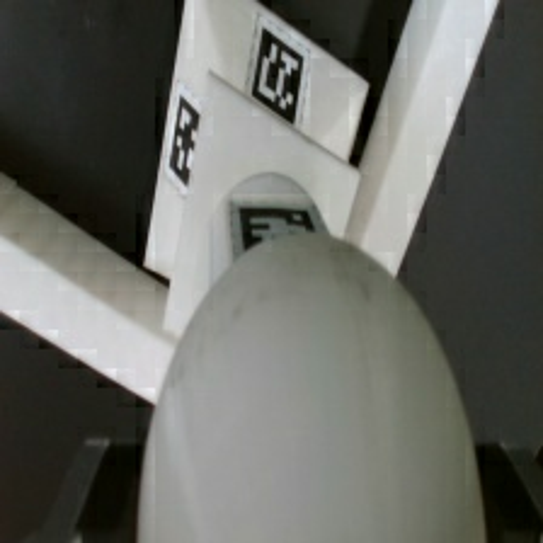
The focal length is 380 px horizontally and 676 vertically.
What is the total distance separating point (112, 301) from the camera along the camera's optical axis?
0.176m

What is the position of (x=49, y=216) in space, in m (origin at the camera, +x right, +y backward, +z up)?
(-0.108, -0.185, 0.014)

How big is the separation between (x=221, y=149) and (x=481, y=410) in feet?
0.655

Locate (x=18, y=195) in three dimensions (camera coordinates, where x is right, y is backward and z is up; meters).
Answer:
(-0.122, -0.181, 0.019)

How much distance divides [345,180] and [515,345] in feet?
0.528

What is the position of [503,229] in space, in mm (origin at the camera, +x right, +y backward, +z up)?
(125, -212, 12)

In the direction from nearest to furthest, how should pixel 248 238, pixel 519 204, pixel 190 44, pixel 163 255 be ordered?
pixel 248 238, pixel 190 44, pixel 163 255, pixel 519 204

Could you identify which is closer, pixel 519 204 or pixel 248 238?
pixel 248 238

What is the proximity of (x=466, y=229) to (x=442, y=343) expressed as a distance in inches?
1.60

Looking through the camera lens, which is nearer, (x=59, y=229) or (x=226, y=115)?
(x=226, y=115)

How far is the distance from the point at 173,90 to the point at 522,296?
203 millimetres

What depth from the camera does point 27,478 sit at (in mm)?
225

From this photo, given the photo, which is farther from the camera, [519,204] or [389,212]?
[519,204]

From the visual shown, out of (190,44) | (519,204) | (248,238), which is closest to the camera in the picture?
(248,238)

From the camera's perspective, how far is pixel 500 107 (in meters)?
0.196

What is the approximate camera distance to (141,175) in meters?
0.189

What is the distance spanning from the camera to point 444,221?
0.208 m

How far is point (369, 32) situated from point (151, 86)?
0.104 meters

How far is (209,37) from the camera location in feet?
0.529

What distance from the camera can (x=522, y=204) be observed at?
209 mm

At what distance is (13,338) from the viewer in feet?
0.668

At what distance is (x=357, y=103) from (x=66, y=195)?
14.2 cm

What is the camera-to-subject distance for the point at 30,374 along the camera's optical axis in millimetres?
209
